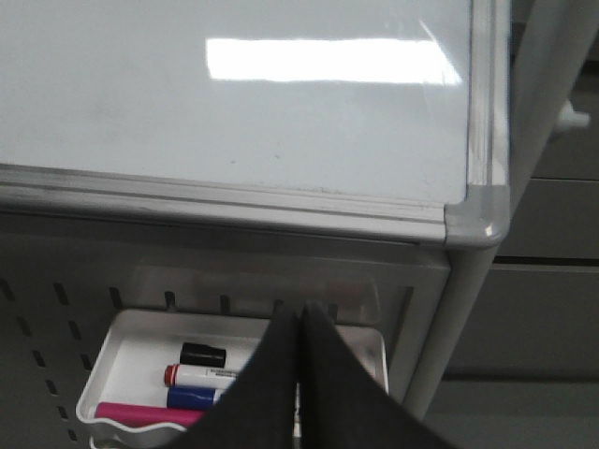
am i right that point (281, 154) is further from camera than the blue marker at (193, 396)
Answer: no
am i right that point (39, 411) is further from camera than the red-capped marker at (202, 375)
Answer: yes
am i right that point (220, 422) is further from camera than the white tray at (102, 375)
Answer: no
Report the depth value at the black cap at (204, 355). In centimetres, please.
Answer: approx. 33.1 centimetres
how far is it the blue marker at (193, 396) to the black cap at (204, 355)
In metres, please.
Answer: approx. 0.032 metres
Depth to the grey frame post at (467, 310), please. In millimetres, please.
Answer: approx. 311 millimetres
